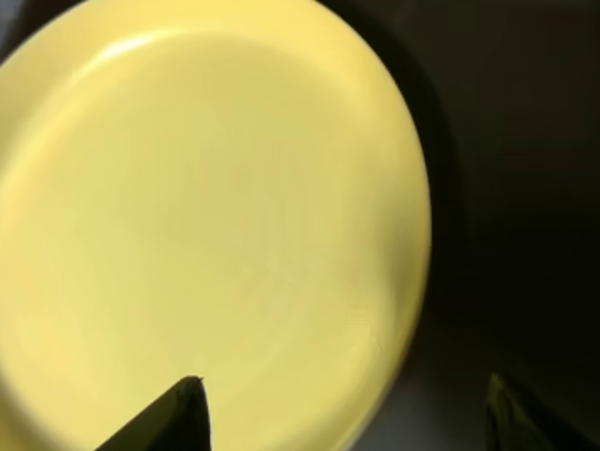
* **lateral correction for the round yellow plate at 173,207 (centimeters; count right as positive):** -5.7
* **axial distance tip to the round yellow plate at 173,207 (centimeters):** 10.4
